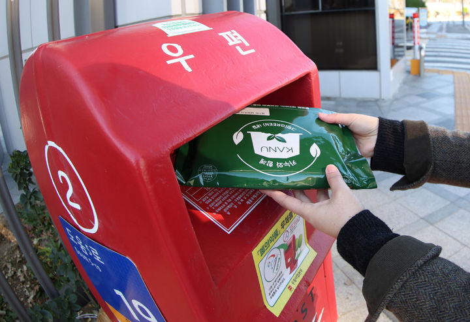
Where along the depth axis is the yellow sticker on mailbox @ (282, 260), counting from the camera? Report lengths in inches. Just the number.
38.3

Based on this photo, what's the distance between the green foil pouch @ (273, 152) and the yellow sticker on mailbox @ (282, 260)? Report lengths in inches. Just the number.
7.9

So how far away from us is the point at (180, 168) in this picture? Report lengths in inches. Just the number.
36.3

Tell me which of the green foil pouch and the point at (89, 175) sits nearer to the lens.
point at (89, 175)

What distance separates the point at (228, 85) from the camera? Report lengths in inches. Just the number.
31.5

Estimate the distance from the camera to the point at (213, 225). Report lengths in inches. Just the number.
34.9

